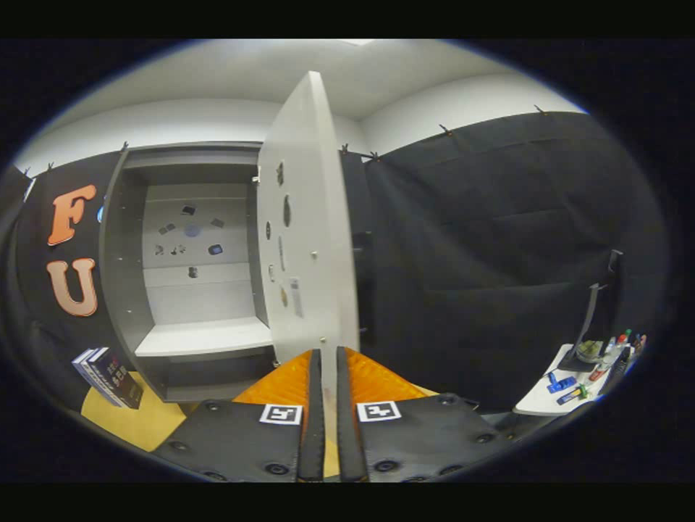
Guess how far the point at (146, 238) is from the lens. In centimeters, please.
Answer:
Depth: 56.3 centimeters.
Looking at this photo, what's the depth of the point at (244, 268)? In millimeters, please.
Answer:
Around 758 millimeters.
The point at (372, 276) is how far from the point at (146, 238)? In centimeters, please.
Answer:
About 116.7 centimeters, straight-line.
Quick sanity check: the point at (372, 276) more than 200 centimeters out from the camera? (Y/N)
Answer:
N
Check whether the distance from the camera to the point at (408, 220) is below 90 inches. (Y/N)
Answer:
Y
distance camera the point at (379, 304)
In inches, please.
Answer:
The point at (379, 304) sits about 54.3 inches away.
